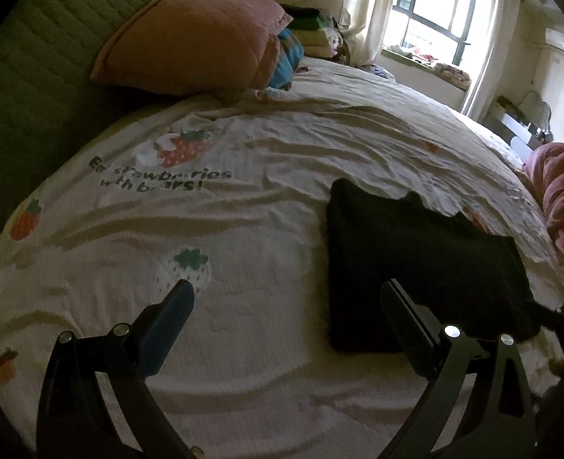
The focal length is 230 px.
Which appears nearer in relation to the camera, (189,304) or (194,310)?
(189,304)

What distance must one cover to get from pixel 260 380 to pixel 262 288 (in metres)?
0.090

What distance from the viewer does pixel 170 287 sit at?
199mm

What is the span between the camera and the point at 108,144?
29.7 cm

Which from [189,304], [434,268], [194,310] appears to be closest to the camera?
[189,304]

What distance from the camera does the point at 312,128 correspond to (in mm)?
447

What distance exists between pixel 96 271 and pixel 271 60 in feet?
1.785

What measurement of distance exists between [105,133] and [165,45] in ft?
0.787

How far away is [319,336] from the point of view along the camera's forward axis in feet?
0.629

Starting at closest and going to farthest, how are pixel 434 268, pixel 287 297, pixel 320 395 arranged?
pixel 320 395 → pixel 287 297 → pixel 434 268

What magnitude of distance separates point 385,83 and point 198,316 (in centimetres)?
150.1

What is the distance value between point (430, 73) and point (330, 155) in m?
2.771

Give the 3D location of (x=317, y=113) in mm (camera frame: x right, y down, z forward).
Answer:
(83, -274, 494)

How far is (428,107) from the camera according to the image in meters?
0.941

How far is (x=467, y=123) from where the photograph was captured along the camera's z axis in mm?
1001

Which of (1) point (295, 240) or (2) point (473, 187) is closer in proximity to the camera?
(1) point (295, 240)

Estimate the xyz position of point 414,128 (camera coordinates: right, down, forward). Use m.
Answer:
(0.408, -0.306, 0.571)

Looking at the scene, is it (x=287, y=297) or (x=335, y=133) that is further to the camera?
(x=335, y=133)

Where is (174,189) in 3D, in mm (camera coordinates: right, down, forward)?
(-145, -53, 284)

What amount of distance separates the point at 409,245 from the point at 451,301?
95 millimetres

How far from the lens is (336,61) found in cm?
137.5

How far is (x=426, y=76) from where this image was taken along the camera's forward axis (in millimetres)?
1864

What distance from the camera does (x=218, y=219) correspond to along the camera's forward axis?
0.260 m
